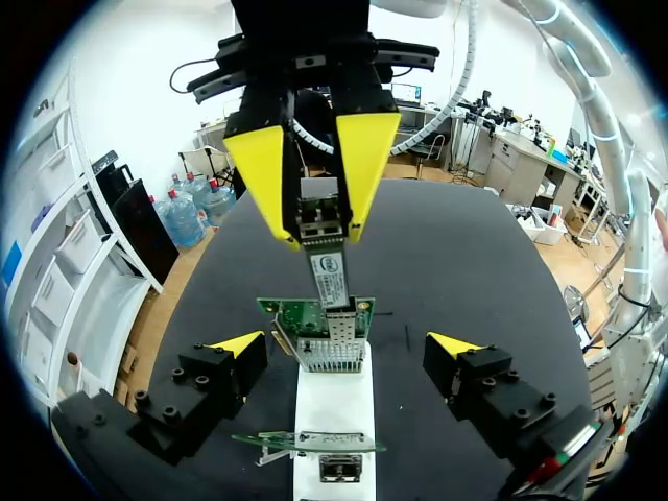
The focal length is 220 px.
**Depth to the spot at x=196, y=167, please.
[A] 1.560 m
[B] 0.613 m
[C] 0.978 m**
A

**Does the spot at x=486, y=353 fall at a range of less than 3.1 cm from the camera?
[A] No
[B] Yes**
A

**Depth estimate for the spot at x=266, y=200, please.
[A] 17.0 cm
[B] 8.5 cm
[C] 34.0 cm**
B

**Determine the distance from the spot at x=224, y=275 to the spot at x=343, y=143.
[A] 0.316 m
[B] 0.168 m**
A

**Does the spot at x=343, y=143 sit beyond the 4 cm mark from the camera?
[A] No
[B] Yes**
B

